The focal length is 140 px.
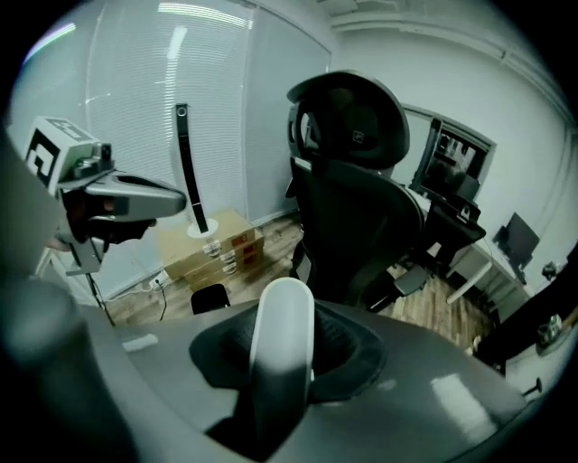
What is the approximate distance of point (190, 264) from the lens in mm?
796

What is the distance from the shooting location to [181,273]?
2.513 ft

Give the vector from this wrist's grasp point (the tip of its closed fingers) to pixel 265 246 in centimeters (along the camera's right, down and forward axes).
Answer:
(-23.1, 8.7, 135.8)

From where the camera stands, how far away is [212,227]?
100.9 cm

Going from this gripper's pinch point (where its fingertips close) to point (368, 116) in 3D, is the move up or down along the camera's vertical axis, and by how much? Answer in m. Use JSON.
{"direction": "up", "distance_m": 0.242}

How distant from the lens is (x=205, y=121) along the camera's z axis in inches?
30.39

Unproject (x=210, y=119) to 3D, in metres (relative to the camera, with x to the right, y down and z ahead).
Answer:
(-0.595, -0.879, 0.790)

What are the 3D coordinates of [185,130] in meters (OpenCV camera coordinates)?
(-0.562, -0.566, 0.539)

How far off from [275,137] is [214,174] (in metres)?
0.76

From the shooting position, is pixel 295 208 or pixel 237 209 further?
pixel 295 208

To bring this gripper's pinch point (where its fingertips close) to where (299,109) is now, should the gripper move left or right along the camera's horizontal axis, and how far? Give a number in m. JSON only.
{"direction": "right", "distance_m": 0.029}

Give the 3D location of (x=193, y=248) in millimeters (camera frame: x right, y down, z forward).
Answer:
(-641, 100, 821)

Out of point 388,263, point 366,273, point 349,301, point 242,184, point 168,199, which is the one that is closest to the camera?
point 168,199

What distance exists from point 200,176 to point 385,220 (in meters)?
1.27

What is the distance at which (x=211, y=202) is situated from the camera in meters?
1.17

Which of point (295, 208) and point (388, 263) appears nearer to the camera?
point (388, 263)

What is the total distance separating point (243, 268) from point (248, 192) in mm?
798

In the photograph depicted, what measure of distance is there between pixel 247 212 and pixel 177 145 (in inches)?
39.53

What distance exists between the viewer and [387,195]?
0.529ft

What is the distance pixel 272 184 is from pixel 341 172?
1500 mm

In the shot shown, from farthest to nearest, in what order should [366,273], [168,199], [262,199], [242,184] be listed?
[262,199] → [242,184] → [366,273] → [168,199]

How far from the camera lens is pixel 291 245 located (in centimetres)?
151.8

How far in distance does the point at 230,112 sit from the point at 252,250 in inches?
46.81

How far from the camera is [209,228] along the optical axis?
39.05 inches

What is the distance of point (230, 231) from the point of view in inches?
39.37

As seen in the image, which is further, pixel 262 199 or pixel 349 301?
pixel 262 199

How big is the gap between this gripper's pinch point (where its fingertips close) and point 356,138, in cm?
27.7
